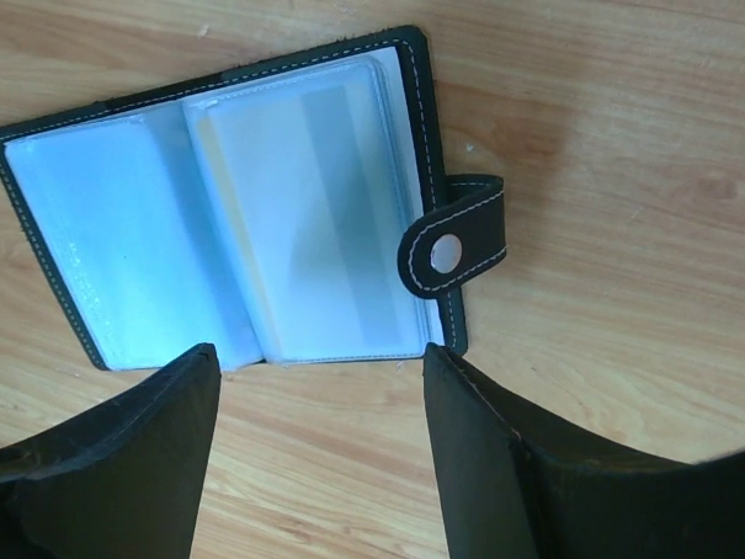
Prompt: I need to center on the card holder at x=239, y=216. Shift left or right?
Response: Left

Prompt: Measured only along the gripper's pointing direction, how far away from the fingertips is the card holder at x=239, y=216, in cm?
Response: Around 4.6 cm

